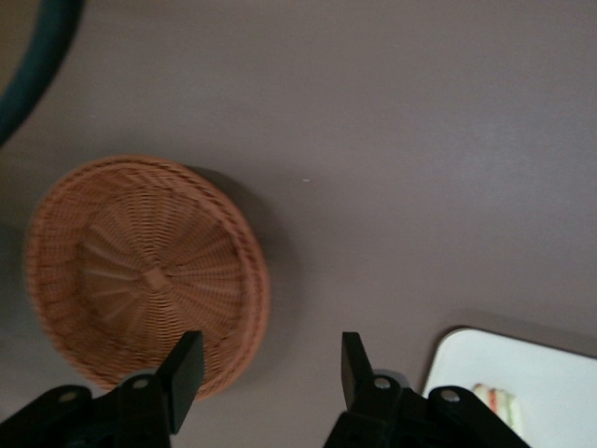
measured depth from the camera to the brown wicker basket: 44.0 centimetres.
